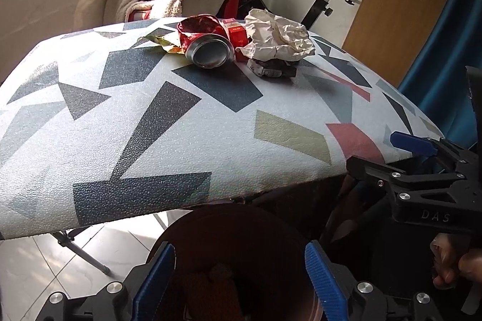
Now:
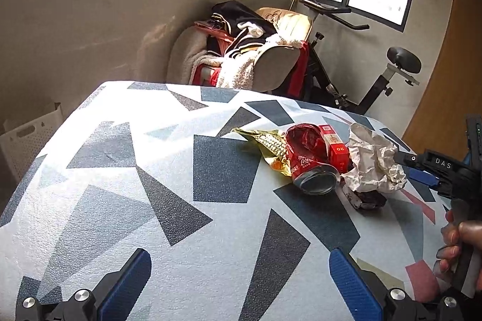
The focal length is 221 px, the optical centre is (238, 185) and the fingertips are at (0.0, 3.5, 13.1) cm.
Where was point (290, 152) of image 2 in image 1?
[182, 34]
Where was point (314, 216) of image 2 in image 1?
[211, 82]
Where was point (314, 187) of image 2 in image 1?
[207, 59]
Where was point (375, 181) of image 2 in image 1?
[272, 46]
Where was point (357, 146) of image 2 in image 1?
[253, 23]
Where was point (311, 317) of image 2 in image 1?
[195, 155]
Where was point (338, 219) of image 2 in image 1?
[238, 84]
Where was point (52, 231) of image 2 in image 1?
out of view
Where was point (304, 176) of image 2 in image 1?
[191, 47]
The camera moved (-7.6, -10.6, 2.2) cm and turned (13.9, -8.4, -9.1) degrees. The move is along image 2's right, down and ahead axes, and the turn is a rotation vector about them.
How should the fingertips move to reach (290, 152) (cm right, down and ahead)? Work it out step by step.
Match in image 1: (182, 34)
Lens distortion: too large to triangulate
Estimated depth ~ 26.8 cm
Right of the camera ~ 6.4 cm
Down from the camera ~ -4.2 cm
From the fingertips = (right, down, depth) - fingertips = (6.4, -4.2, 26.8) - (0.0, 3.5, 13.1) = (6.4, -7.7, 13.7) cm
Is that point where the fingertips would close? no
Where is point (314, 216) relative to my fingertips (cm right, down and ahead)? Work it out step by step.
Match in image 1: (211, 82)
Lens distortion: too large to triangulate
Estimated depth ~ 26.7 cm
Right of the camera ~ 9.7 cm
Down from the camera ~ 3.9 cm
From the fingertips = (right, down, depth) - fingertips = (9.7, 3.9, 26.7) - (0.0, 3.5, 13.1) = (9.7, 0.4, 13.6) cm
Is that point where the fingertips would close? no
